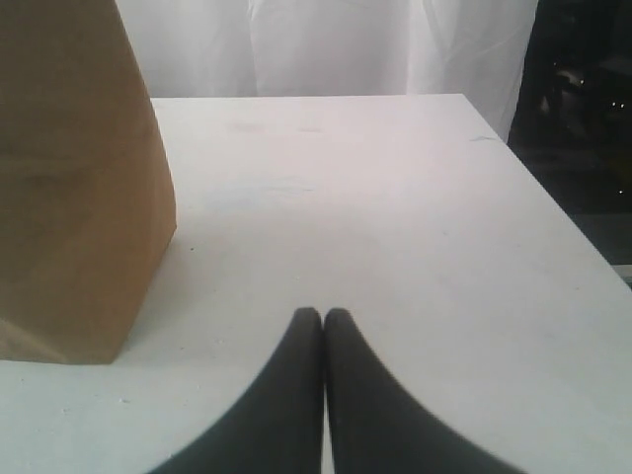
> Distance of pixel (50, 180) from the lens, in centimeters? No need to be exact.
25 centimeters
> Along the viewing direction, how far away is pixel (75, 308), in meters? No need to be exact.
0.29 meters
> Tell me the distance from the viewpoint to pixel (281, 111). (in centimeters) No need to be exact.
65 centimeters
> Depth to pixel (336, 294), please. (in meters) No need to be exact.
0.36 meters
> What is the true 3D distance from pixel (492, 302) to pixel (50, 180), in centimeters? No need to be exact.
30 centimeters
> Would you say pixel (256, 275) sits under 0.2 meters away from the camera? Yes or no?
no
